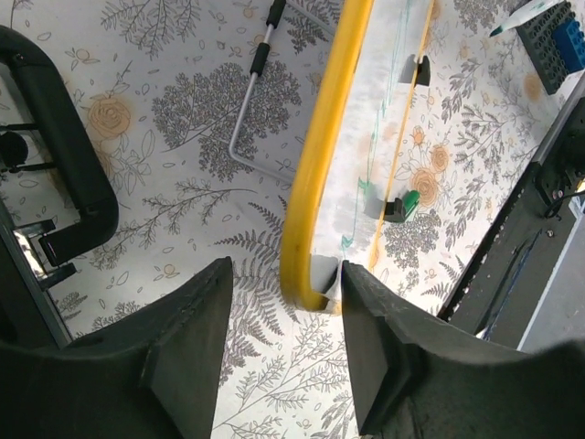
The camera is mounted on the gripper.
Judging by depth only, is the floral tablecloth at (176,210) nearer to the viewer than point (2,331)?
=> No.
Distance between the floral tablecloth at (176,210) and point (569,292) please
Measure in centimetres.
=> 55.8 centimetres.
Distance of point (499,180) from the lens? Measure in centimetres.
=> 48.9 centimetres.
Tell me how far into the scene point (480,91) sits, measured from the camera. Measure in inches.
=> 18.8 inches.
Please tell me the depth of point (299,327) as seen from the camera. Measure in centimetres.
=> 33.8 centimetres.
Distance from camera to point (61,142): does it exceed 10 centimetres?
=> Yes.
